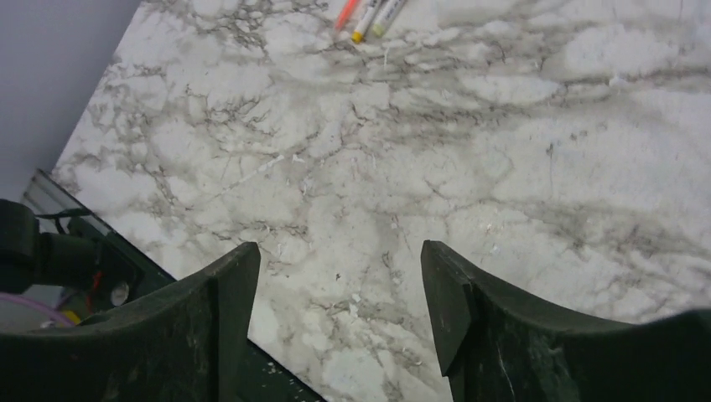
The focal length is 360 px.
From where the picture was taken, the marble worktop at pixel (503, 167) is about 28 cm away.
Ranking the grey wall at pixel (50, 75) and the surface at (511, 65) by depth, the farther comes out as the grey wall at pixel (50, 75).
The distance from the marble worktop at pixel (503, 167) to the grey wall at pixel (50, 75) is 73 cm.
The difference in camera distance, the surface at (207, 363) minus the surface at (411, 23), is -26 cm.
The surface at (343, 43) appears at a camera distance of 39 cm.
